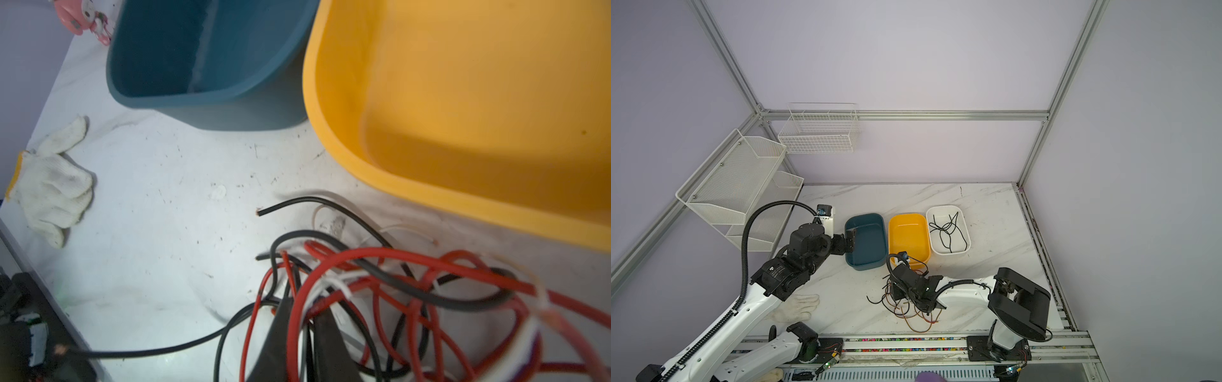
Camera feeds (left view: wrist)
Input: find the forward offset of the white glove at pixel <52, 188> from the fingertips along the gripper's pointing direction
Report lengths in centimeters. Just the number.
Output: 16.7
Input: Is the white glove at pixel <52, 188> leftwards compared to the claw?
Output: Yes.
